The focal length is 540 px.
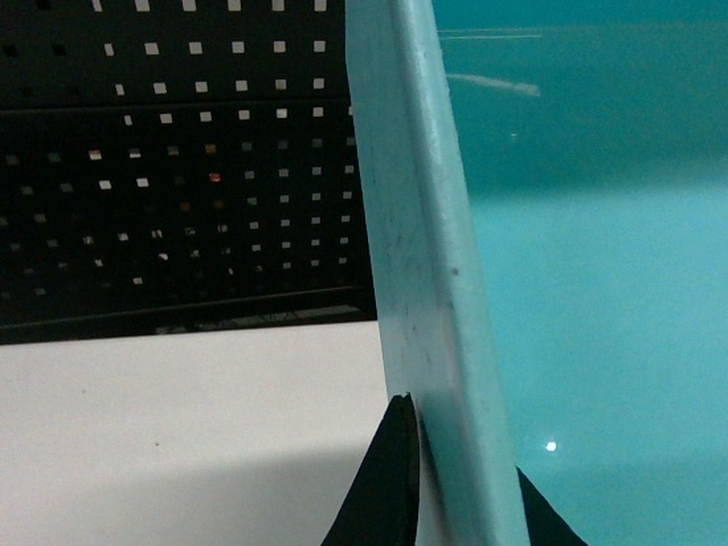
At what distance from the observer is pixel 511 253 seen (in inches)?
6.38

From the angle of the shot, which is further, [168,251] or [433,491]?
[168,251]

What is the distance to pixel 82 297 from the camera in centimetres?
71.6

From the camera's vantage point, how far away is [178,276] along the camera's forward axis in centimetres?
70.0

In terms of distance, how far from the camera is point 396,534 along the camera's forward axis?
6.5 cm

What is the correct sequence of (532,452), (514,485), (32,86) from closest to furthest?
(514,485)
(532,452)
(32,86)

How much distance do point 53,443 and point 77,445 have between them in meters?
0.014

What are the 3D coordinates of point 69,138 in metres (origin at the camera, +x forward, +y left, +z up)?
(0.508, 0.275, 0.125)

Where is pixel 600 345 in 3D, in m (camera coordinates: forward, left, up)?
(0.159, -0.071, -0.022)

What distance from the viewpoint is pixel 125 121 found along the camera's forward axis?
1.660ft

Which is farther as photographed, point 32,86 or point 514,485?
point 32,86

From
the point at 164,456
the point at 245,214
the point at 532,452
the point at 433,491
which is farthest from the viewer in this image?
the point at 245,214

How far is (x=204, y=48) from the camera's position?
1.599ft

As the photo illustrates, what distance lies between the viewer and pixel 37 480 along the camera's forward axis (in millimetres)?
315

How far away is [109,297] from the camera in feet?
2.402

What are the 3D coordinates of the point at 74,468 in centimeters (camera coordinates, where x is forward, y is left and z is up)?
(32.0, 17.5, -11.9)

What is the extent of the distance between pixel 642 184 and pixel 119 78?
0.459m

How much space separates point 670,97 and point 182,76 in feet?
1.395

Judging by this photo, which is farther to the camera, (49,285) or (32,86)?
(49,285)

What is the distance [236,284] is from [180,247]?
4.41 inches

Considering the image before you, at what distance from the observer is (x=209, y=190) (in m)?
0.590

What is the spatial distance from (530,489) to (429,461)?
1.7cm

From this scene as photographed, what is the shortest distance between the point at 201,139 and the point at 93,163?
10.5cm
